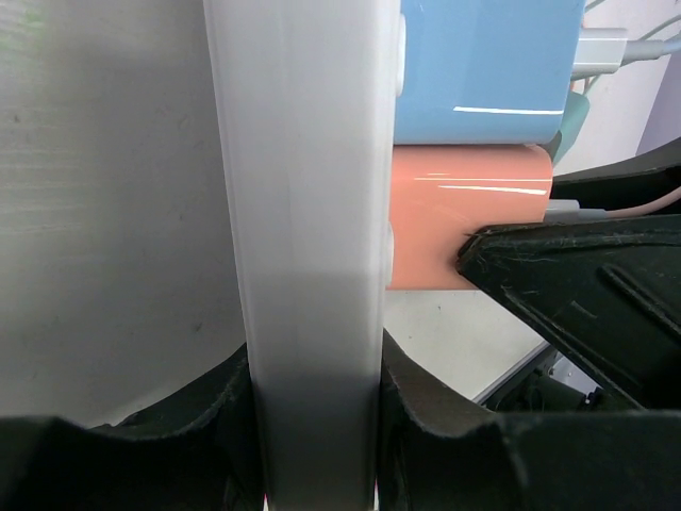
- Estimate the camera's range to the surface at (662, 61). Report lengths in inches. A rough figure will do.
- 20 inches.
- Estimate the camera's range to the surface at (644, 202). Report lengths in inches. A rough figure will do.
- 5 inches.
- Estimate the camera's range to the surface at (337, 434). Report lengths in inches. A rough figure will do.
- 4 inches.
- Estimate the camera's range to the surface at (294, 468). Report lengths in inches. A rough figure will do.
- 4 inches.
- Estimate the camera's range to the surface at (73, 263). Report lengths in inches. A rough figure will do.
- 4 inches.
